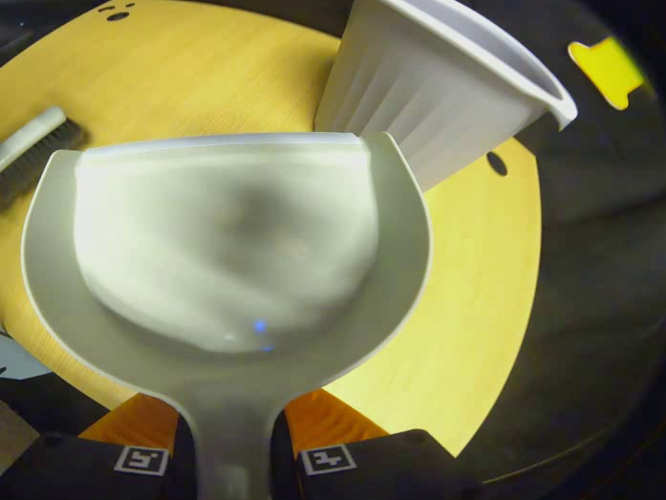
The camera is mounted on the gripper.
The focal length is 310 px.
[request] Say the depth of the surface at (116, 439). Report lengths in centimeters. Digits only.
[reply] 6.2
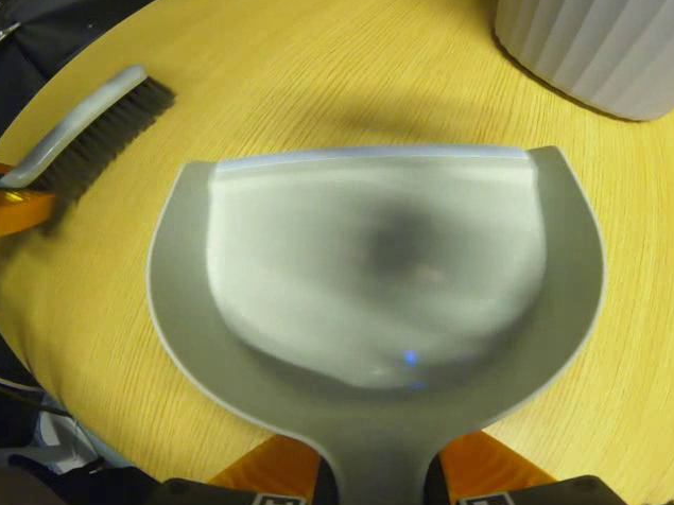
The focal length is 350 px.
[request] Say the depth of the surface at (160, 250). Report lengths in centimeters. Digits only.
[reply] 14.5
